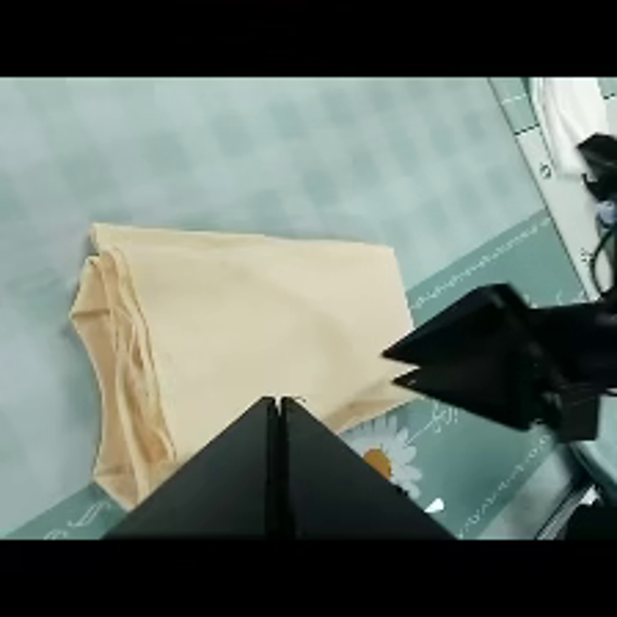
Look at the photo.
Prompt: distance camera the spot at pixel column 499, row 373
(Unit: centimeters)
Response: about 43 centimeters

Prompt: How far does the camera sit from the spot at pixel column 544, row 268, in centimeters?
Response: about 88 centimeters

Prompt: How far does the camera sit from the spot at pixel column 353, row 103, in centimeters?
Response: about 73 centimeters

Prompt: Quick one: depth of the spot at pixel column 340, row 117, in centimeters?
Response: about 71 centimeters

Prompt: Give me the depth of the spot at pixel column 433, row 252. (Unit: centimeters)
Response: about 75 centimeters

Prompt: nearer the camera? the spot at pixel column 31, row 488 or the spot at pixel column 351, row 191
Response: the spot at pixel column 31, row 488

